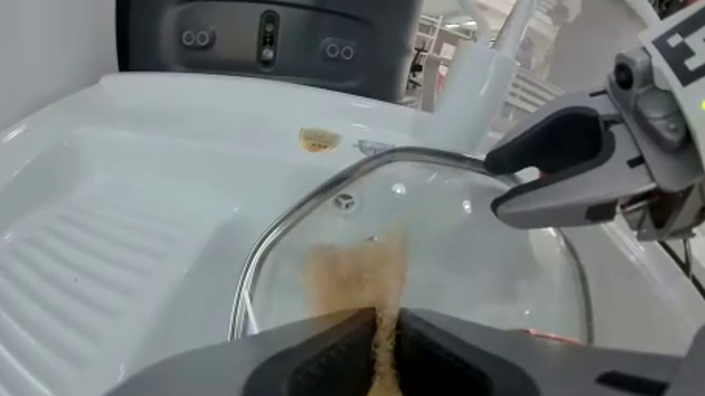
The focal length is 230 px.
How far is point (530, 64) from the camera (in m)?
0.461
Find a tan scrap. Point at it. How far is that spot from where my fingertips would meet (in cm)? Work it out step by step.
Where the fingertips would meet: pixel (396, 295), depth ~ 11.0 cm
Tan scrap: pixel (319, 140), depth ~ 21.3 cm
Ahead = object depth - fingertip depth = 21.3 - 11.0 = 10.3 cm
Right of the fingertips ~ -6.6 cm
Down from the fingertips ~ -9.9 cm
Total distance = sqrt(ahead**2 + right**2 + down**2) = sqrt(10.3**2 + (-6.6)**2 + (-9.9)**2) = 15.7 cm
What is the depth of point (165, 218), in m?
0.149
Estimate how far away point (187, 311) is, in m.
0.108
